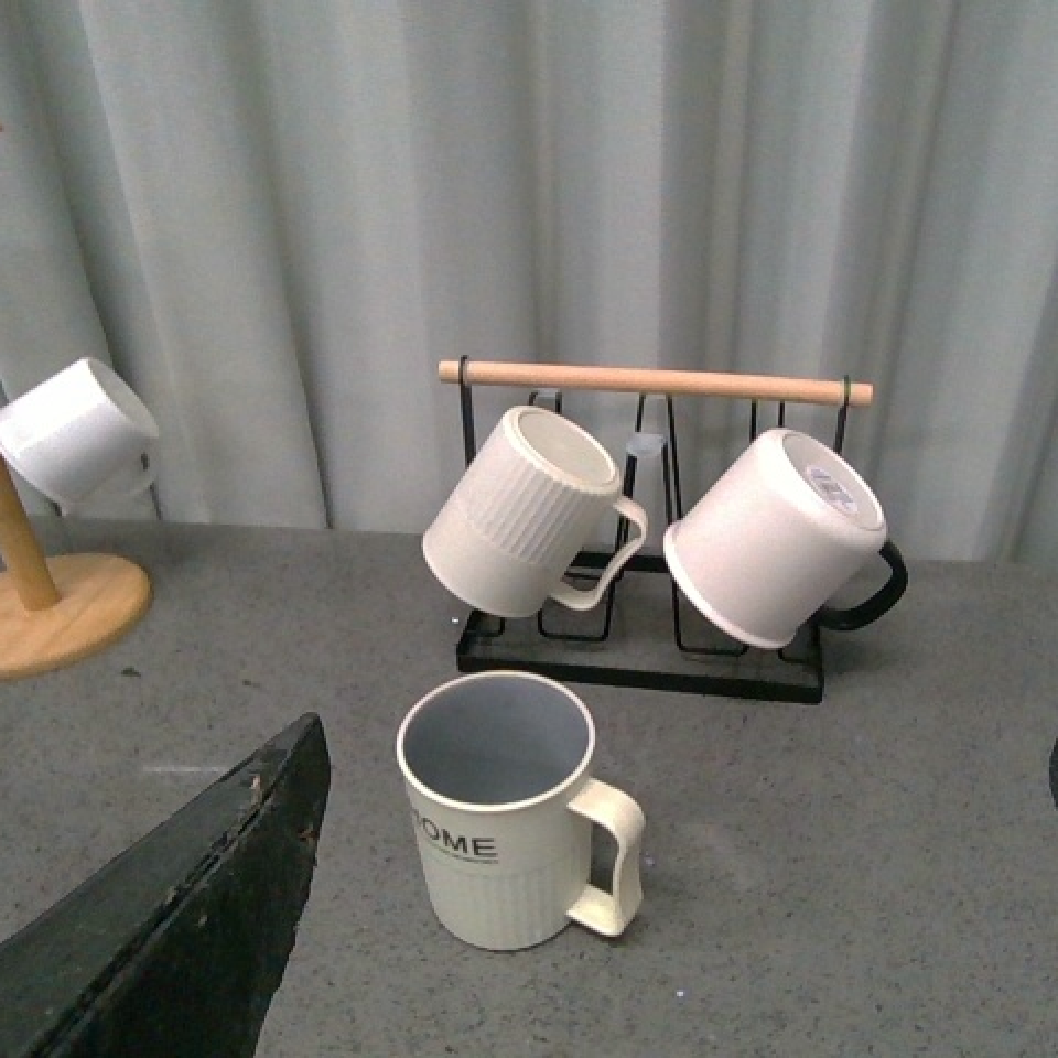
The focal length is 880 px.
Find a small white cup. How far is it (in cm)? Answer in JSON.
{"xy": [82, 428], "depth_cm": 51.7}
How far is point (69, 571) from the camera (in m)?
0.630
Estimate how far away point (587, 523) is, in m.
0.482
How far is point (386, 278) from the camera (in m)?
0.600
